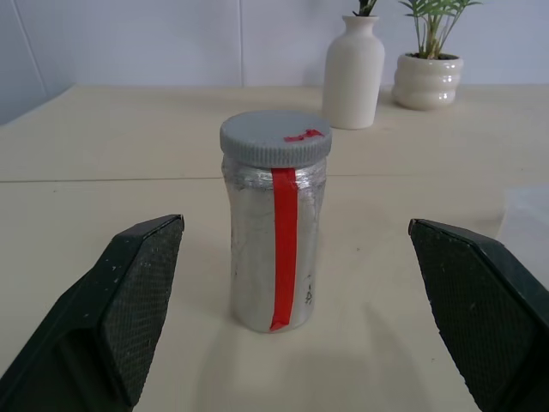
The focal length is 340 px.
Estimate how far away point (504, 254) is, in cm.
7.2
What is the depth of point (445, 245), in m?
0.08
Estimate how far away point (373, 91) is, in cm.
44.8
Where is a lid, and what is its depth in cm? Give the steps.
Location: (266, 137)
Edges: (220, 139), (331, 139)
Size in pixels = 331 - 220 = 111 px
Physical size ~ 4.2 cm
Depth = focal length * physical size / size in pixels = 340 * 4.2 / 111 = 12.9 cm
